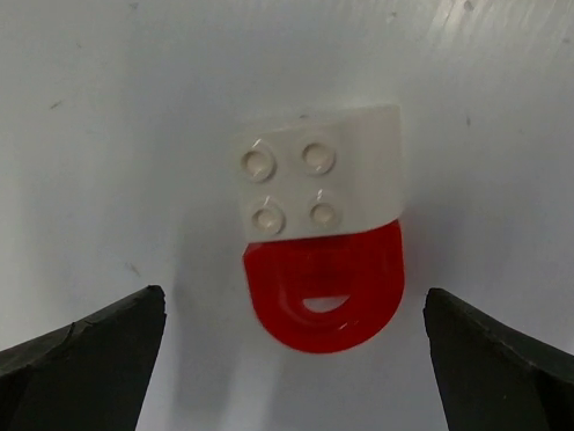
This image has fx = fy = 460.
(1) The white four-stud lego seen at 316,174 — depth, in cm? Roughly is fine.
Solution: 12
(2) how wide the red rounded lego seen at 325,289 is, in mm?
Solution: 48
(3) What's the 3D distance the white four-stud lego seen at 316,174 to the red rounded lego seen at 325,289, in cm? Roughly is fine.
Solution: 4
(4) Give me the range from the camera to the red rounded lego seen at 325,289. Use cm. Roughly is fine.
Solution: 14
